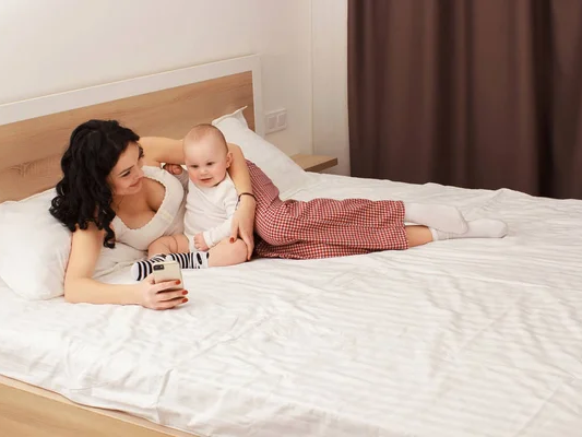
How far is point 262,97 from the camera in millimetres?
3663

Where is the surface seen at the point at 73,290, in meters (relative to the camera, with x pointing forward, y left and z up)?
(2.19, 0.57, -0.19)

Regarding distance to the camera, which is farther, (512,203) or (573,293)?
(512,203)

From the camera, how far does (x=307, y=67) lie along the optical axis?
3991 millimetres

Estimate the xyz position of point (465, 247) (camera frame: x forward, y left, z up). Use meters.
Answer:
(2.42, -0.51, -0.08)

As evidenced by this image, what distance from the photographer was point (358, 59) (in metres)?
3.82

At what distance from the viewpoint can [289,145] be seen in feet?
12.9

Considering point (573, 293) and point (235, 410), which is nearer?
point (235, 410)

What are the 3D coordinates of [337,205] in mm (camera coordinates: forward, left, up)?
(2476, -139, 37)

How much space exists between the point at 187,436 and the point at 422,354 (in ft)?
1.74

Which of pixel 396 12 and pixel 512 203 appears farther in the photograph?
pixel 396 12

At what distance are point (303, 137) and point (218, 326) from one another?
7.12 feet

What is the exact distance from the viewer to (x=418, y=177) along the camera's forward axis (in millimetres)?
3738

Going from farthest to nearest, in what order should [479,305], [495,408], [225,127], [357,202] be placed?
[225,127], [357,202], [479,305], [495,408]

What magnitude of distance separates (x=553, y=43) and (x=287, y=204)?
1.50 m

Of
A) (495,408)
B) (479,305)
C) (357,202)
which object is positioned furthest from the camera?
(357,202)

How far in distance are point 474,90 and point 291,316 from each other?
6.15 ft

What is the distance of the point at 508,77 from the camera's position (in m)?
3.43

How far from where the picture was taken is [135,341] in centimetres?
194

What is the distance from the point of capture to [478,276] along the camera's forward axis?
2.19m

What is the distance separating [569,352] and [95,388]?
1043 millimetres

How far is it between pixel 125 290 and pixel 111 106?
92cm

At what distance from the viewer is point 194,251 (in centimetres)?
246
